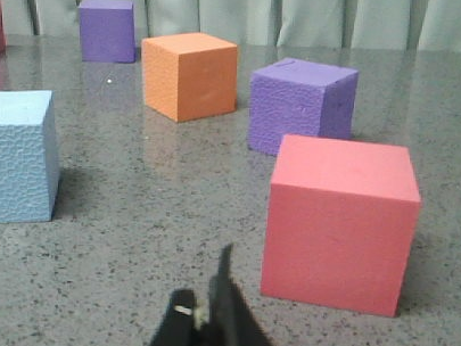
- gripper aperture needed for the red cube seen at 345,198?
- 0.060 metres
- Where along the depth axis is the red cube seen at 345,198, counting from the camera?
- 0.234 metres
